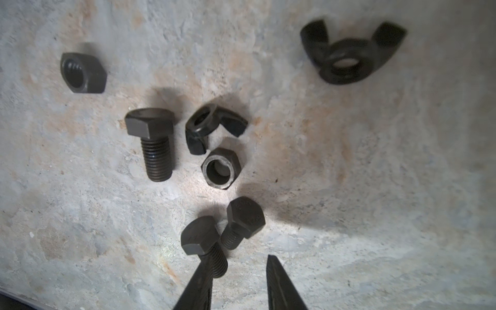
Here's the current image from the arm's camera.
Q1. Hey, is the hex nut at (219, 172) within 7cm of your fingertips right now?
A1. Yes

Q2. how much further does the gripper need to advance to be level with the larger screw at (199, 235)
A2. Only counting the approach direction, the larger screw at (199, 235) is forward of the fingertip plane by 0.7in.

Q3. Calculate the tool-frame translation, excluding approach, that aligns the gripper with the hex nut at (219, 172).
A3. Aligning the claw with the hex nut at (219, 172) in the gripper frame takes 0.5in to the left and 1.4in up.

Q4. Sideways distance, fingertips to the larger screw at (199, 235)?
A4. Measured left/right from the fingertips, the larger screw at (199, 235) sits 1.0in to the left.

